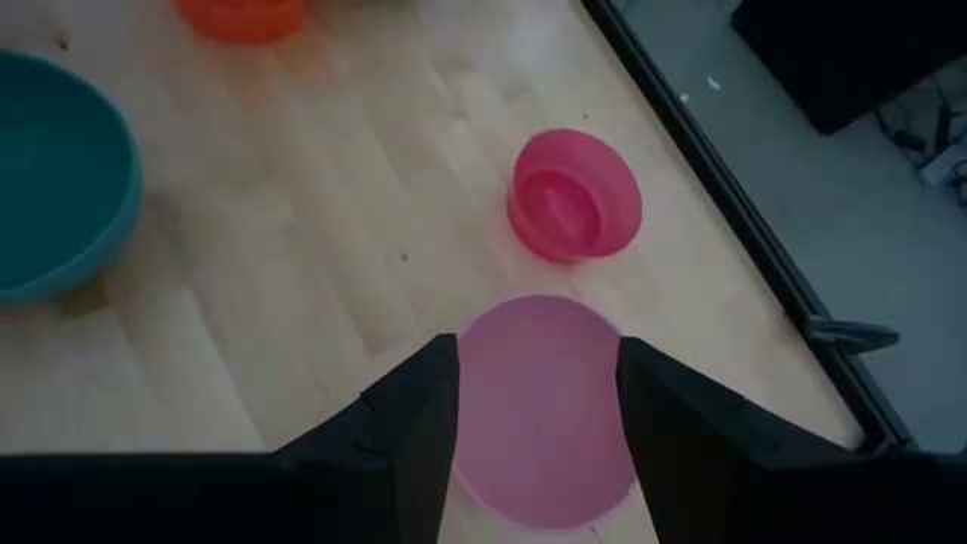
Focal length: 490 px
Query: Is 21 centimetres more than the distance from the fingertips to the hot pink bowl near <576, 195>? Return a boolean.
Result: false
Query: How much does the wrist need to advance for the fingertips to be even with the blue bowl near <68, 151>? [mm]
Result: 225 millimetres
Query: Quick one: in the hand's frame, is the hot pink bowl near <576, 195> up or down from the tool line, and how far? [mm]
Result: down 38 millimetres
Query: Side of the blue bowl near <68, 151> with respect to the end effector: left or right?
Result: left
